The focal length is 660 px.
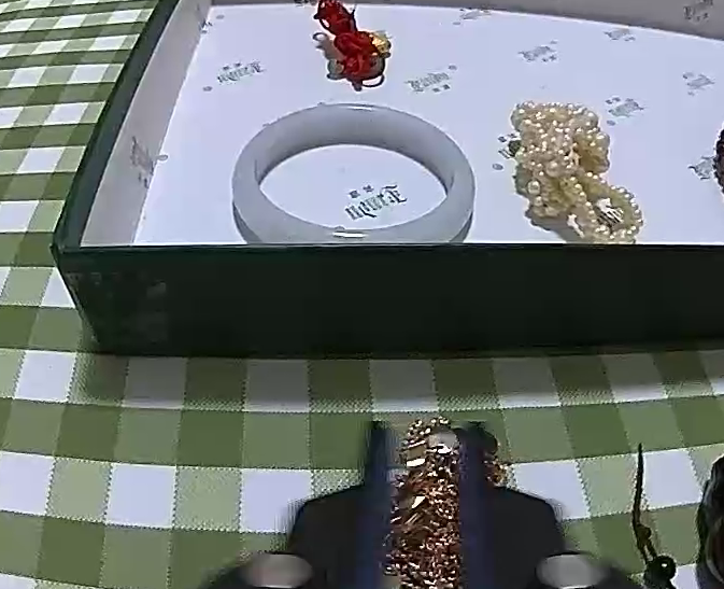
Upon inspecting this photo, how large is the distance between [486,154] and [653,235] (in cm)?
6.0

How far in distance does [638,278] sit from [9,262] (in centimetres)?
16.6

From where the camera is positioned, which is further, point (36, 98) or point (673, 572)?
point (36, 98)

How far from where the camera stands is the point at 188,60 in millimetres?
241

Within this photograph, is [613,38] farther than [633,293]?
Yes

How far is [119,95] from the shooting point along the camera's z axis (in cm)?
16.9

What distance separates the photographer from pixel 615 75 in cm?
25.5

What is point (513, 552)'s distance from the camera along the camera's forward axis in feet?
0.274

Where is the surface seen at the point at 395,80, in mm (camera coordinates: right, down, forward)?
(12, -80, 239)

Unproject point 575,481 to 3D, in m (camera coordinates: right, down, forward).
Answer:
(0.045, 0.041, 0.134)

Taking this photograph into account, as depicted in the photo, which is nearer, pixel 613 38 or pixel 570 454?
pixel 570 454

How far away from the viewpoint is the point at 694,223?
0.193m

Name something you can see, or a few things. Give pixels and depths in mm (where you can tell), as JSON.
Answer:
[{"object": "green tray", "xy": [533, 300], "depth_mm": 142}, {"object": "red knot charm", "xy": [349, 30], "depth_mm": 243}, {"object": "pale bangle", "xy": [355, 176]}, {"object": "gold chain", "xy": [430, 517]}]

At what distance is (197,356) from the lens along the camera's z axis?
15.3 centimetres

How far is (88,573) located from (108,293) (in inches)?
2.29

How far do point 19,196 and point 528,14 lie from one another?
238mm

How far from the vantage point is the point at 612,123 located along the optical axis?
230 millimetres

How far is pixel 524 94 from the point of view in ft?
0.781
